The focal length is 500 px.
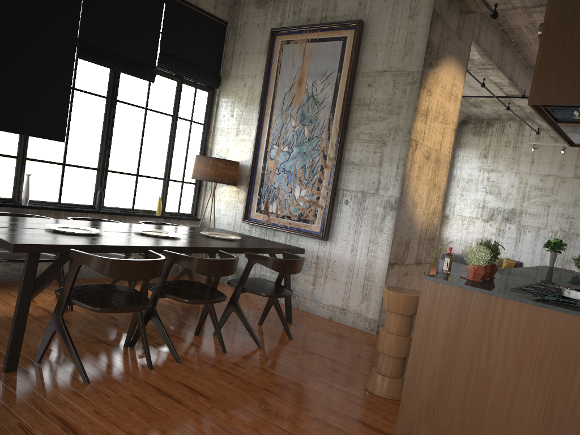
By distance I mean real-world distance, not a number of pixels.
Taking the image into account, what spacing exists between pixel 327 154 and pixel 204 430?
469 centimetres

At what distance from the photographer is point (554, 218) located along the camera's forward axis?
50.9 feet

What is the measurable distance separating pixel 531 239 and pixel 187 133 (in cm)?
1211

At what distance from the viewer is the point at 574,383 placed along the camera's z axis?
3.03m

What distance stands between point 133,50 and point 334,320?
4.88 metres

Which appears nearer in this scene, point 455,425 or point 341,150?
point 455,425

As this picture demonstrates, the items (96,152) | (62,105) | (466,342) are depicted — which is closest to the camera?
(466,342)

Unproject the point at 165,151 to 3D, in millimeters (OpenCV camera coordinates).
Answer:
(-2029, -1341, 8194)

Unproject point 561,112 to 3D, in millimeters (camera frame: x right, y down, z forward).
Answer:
(1862, -828, 3442)

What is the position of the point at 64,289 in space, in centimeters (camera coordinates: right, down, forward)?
(-179, 44, 398)

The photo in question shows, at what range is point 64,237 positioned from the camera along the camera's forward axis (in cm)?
442

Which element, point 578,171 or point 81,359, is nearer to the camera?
point 81,359

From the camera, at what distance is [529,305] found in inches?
126

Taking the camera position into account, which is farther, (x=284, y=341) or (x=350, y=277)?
(x=350, y=277)

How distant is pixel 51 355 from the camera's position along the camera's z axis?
430cm

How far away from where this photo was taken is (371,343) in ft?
20.6

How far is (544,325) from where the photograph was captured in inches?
123

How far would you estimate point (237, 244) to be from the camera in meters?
5.92

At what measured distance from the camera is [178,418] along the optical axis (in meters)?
3.55

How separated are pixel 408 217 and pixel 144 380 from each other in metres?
4.23

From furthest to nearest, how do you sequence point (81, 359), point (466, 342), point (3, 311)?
point (3, 311)
point (81, 359)
point (466, 342)

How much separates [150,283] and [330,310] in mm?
3052

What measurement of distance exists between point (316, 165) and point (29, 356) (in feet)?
14.9
